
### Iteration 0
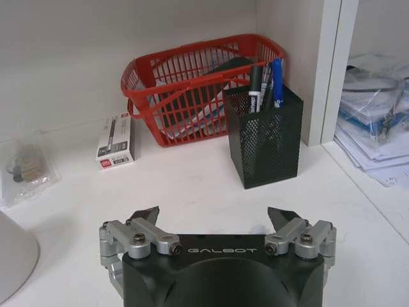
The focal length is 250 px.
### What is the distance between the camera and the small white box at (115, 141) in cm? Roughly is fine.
43

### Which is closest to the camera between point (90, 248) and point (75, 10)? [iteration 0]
point (90, 248)

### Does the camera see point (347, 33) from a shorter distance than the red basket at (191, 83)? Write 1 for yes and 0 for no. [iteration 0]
1


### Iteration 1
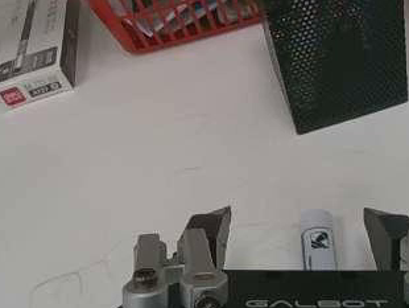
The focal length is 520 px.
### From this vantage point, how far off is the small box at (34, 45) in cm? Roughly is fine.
44

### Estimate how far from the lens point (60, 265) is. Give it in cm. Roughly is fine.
31

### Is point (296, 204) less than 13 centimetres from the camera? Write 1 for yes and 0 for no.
0

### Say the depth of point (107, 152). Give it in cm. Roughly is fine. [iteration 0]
41

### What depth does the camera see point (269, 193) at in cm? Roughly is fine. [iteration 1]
29


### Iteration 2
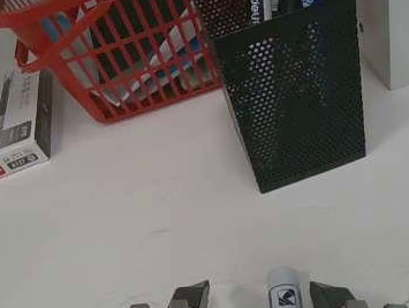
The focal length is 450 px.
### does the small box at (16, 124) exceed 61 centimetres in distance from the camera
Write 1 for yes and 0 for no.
0

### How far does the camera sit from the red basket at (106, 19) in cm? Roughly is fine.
32


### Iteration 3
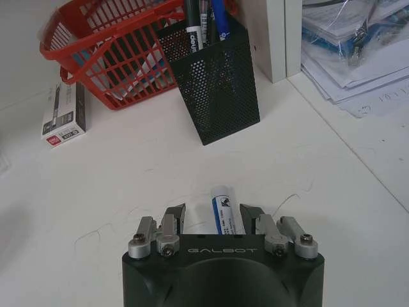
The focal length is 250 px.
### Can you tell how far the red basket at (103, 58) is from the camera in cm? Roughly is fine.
30

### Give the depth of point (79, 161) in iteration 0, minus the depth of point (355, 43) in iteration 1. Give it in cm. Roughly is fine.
18

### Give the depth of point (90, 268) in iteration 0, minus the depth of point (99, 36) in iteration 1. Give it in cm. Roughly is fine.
-19

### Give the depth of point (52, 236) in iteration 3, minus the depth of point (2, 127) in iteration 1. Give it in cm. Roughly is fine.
-14

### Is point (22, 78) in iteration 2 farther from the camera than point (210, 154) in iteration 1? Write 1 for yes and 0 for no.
1

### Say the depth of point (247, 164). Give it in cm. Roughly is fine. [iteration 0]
30

